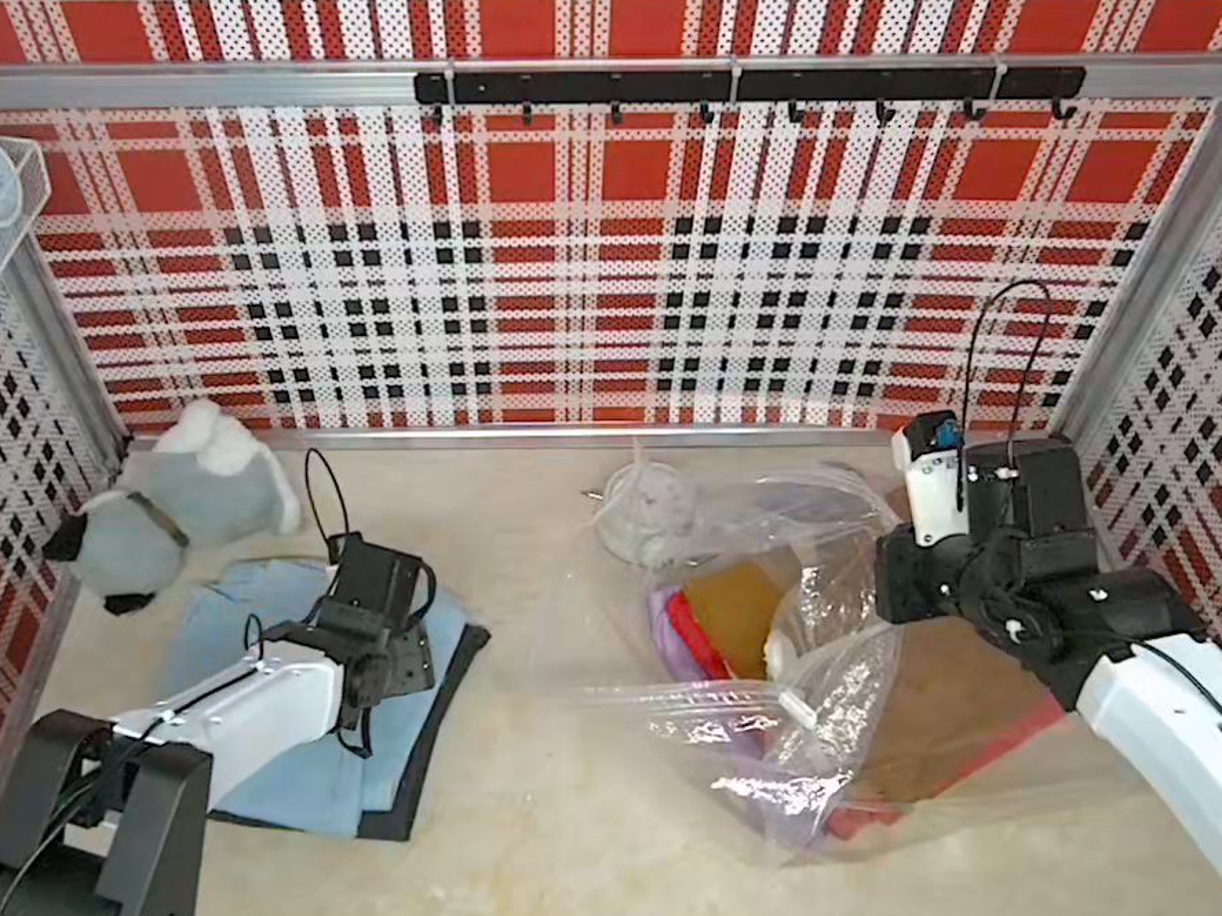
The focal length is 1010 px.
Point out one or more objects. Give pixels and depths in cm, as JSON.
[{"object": "grey white plush toy", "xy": [211, 475], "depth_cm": 107.8}]
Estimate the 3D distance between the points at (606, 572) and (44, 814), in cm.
71.1
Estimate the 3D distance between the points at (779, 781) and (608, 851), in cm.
19.9
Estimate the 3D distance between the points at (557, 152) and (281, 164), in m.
0.274
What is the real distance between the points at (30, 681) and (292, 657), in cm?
57.5
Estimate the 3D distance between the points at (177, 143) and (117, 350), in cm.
29.4
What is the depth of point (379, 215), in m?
1.058
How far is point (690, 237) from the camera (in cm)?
108.9
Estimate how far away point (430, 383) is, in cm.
125.1
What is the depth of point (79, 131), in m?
0.969
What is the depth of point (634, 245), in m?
1.092
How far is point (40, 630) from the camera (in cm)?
112.2
